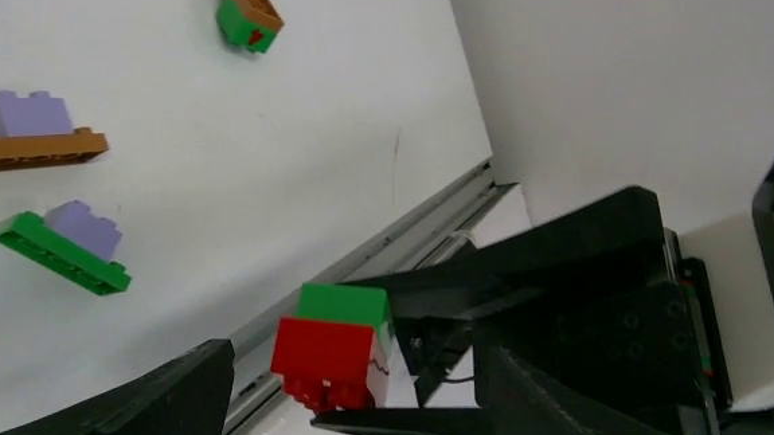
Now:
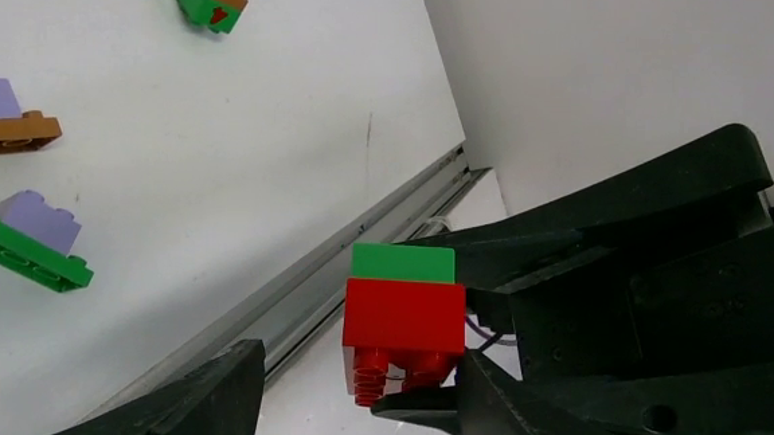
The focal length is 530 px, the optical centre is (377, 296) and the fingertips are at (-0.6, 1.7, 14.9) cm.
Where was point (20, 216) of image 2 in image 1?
[68, 225]
